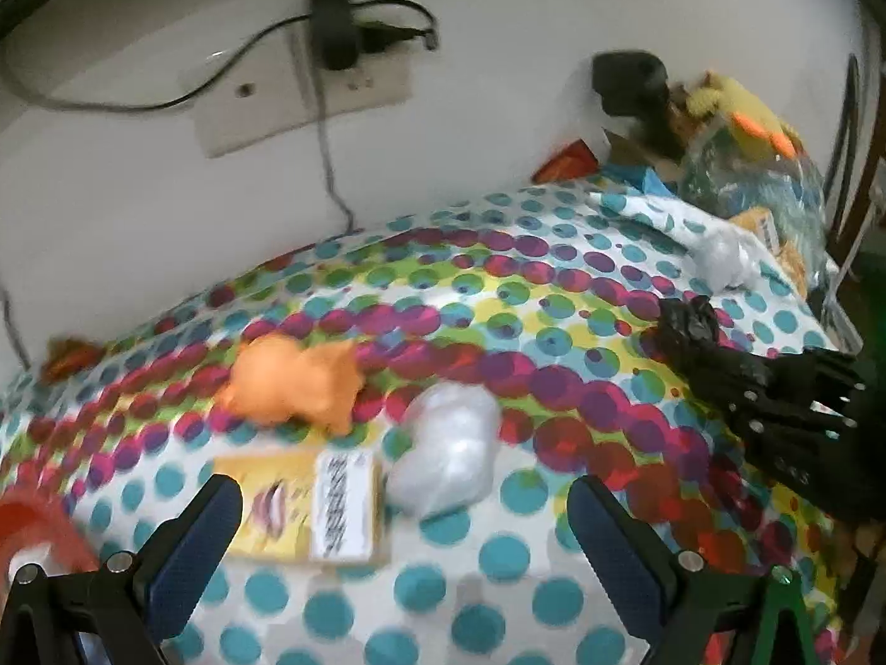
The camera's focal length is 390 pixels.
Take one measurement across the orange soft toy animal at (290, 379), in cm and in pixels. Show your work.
Physical span ≈ 4.7 cm
Endpoints: (285, 421), (296, 339)
Apparent span = √((296 − 285)² + (421 − 339)²) = 83 px
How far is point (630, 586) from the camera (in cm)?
6.4
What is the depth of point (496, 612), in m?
0.146
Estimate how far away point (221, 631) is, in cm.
14.8
